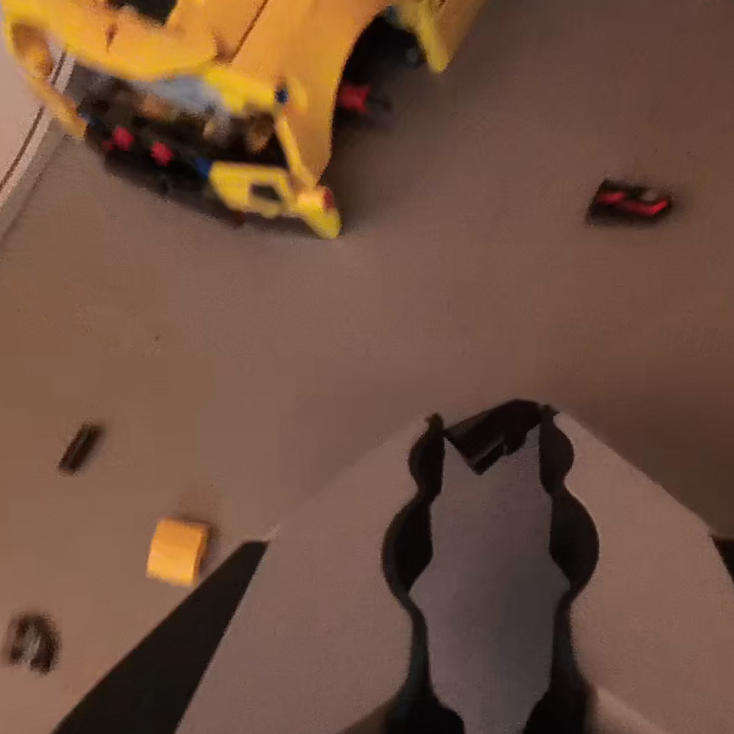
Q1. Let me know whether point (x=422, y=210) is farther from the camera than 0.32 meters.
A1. Nope.

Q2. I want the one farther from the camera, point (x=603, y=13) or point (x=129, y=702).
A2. Point (x=603, y=13).

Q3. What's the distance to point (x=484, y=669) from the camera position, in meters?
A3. Approx. 0.152 meters.

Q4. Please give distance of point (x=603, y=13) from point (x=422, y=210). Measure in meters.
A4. Approx. 0.087 meters.

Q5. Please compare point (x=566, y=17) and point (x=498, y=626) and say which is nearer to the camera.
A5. Point (x=498, y=626).

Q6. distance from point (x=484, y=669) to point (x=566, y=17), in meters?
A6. Approx. 0.207 meters.

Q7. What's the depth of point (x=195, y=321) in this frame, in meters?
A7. Approx. 0.229 meters.

